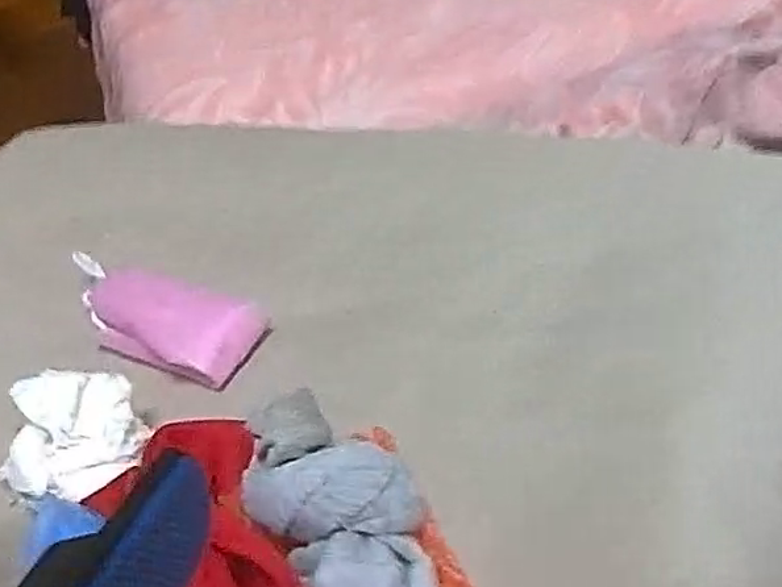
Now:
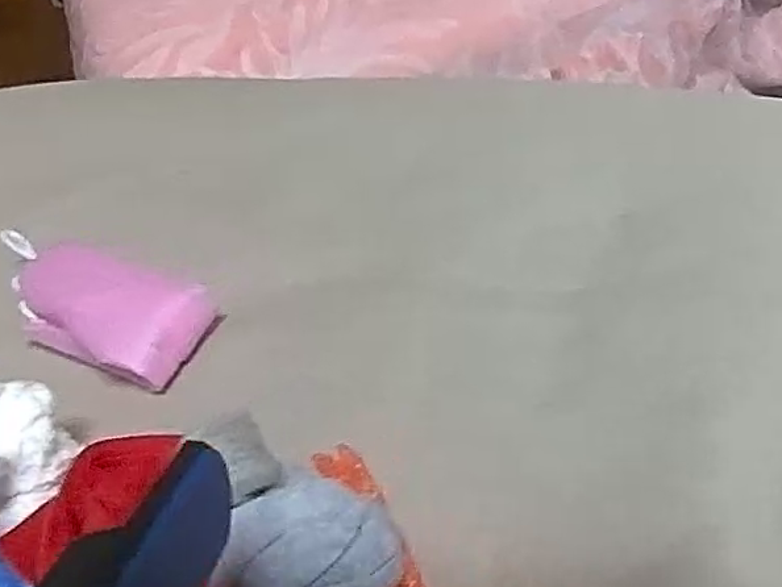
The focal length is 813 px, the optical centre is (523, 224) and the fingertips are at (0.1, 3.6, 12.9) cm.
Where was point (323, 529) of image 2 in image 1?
[365, 474]
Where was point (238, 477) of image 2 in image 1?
[295, 437]
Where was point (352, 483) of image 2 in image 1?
[385, 448]
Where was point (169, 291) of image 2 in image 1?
[226, 306]
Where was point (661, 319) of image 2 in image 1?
[638, 337]
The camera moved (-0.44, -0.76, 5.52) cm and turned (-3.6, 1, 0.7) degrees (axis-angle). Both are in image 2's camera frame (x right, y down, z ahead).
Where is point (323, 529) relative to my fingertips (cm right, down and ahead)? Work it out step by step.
Match in image 1: (365, 474)
Lens distortion: significant, but it mostly cancels in the depth
Corrected for the turn = (365, 474) rotated by (3.6, -1, -0.7) degrees = (356, 422)
Parallax in y = 422 − 529 = -107 px
Pixels from centre = 422 − 224 = 198 px
Depth = (focal length × move down − pixels from centre × move ahead) ÷ parallax = (813 × (-0.76) − 198 × 5.52) ÷ (-107) = (-617.88 − 1092.96) ÷ (-107) = -1710.84 ÷ (-107) = 16.0 cm
Right of the camera ≈ -4.3 cm
Down from the camera ≈ 6.5 cm
Offset = (right, down, depth) − fingertips = (-4.3, 6.5, 16.0) − (0.1, 3.6, 12.9) = (-4.4, 2.9, 3.1) cm
Between the fingers? no
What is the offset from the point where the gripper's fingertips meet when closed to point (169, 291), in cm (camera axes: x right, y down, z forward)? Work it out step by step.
Match in image 1: (226, 306)
Lens distortion: too large to triangulate
Depth by eye ≈ 25.8 cm
Right of the camera ≈ -12.1 cm
Down from the camera ≈ 2.3 cm
Offset = (right, down, depth) − fingertips = (-12.1, 2.3, 25.8) − (0.1, 3.6, 12.9) = (-12.2, -1.3, 12.9) cm
Between the fingers? no
